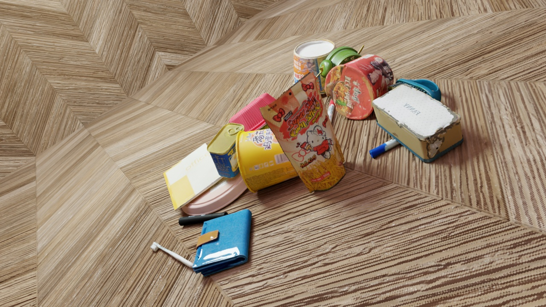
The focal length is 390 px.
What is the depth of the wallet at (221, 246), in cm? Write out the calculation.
Endpoints: (249, 210), (194, 271)
Physical size ~ 15.6 cm
Size in pixels = sqrt((249 - 194)**2 + (271 - 210)**2) = 82 px
Depth = focal length * physical size / size in pixels = 390 * 15.6 / 82 = 74.2 cm
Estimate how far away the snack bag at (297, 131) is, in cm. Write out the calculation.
Endpoints: (285, 91), (339, 181)
Physical size ~ 19.8 cm
Size in pixels = sqrt((339 - 285)**2 + (181 - 91)**2) = 105 px
Depth = focal length * physical size / size in pixels = 390 * 19.8 / 105 = 73.5 cm
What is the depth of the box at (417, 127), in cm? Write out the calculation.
Endpoints: (385, 93), (453, 148)
Physical size ~ 16.5 cm
Size in pixels = sqrt((453 - 385)**2 + (148 - 93)**2) = 87 px
Depth = focal length * physical size / size in pixels = 390 * 16.5 / 87 = 74.0 cm
